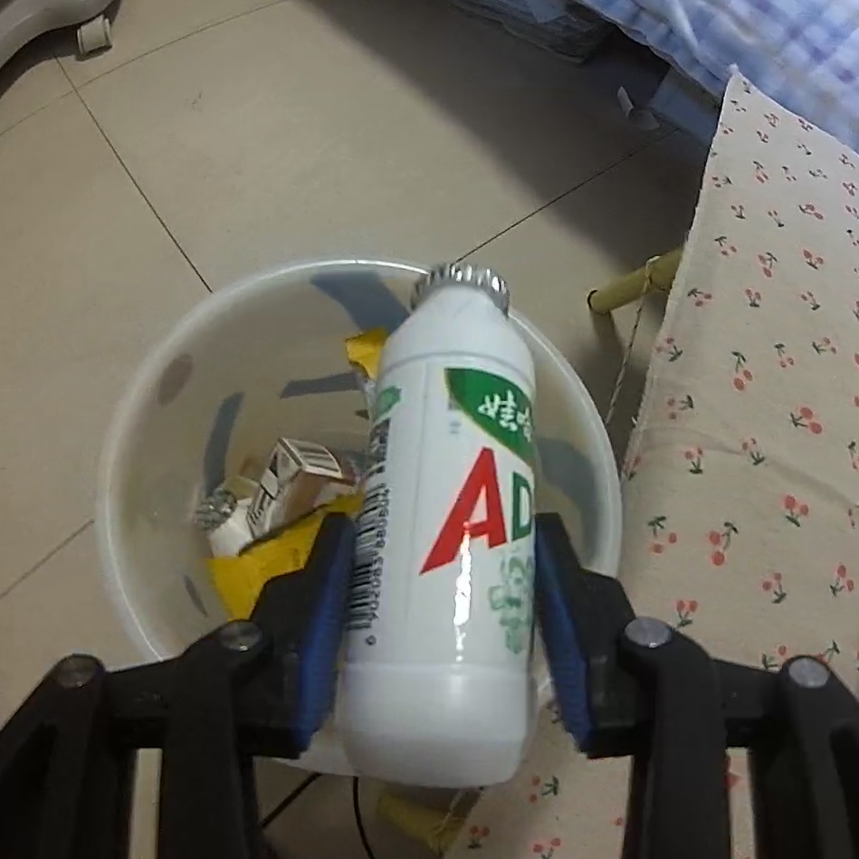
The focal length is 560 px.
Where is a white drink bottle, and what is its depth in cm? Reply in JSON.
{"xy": [435, 698], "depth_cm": 8.1}
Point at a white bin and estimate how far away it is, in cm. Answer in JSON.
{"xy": [254, 367], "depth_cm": 23.5}
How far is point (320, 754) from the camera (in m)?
0.14
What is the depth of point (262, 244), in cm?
55.3
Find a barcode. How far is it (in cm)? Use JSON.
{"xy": [365, 587], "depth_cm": 9.3}
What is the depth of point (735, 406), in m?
0.21
